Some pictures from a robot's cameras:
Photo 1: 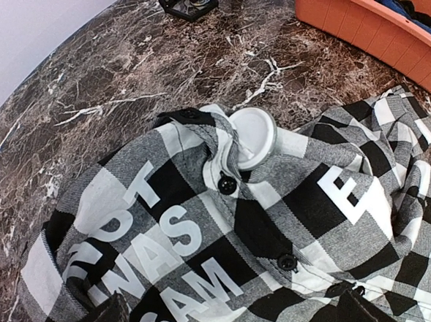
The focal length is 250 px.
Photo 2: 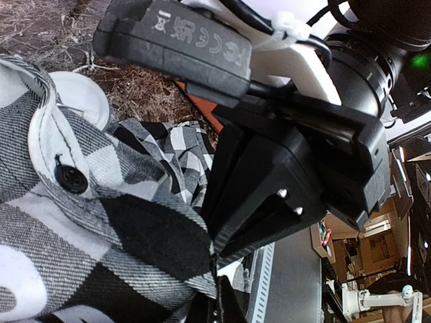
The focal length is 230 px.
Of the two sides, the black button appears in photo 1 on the right.
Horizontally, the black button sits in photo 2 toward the left.
